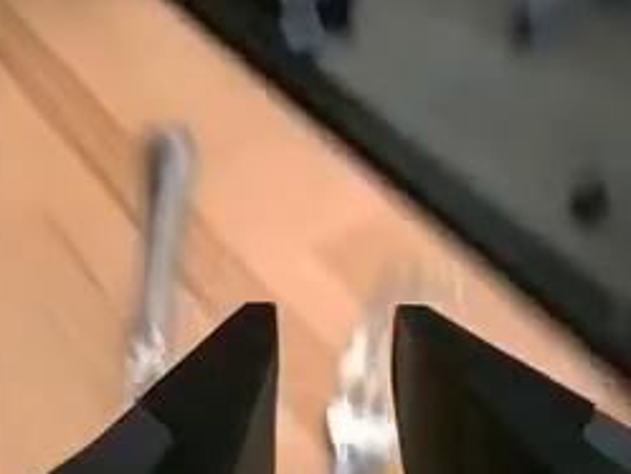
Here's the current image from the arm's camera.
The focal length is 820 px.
Prompt: please estimate depth for the knife @ (155, 252)
Measure in millimeters. No need to be exact.
Response: approx. 305 mm

Prompt: For the point at (140, 44) and the fork @ (358, 416), which is farther from the camera?
Response: the point at (140, 44)

Prompt: is the point at (525, 69) nearer to camera compared to the point at (133, 272)
Answer yes or no.
Response: no

Prompt: What's the depth to the point at (74, 358) (millimeters)? No need to be exact.
Response: approx. 274 mm

Prompt: Is it the point at (558, 145) or the point at (236, 24) that's farther from the camera?
Response: the point at (558, 145)

